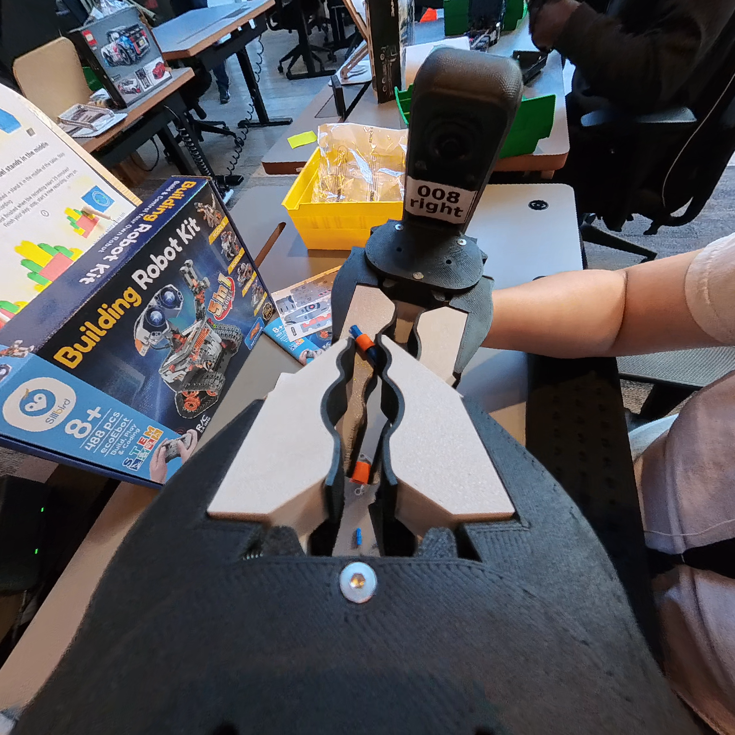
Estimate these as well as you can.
Checking: how far is the spot at 615,365 from my camera right now?
A. 38 cm B. 75 cm
A

farther from camera: the spot at 559,481 or the spot at 616,254?
A. the spot at 559,481 B. the spot at 616,254
B

how far away is the spot at 713,618 from the camera in this shot
A. 100 cm B. 38 cm C. 24 cm D. 62 cm
C

Tell me which of the spot at 176,501 and the spot at 50,66 is more distant from the lens.
A. the spot at 176,501 B. the spot at 50,66
B

Please estimate how far the spot at 713,618 lies from the spot at 559,481.
A. 13 cm B. 7 cm C. 2 cm D. 3 cm
A

Compute the depth of the spot at 280,1 in camera coordinates.
A. 326 cm B. 538 cm C. 889 cm
A

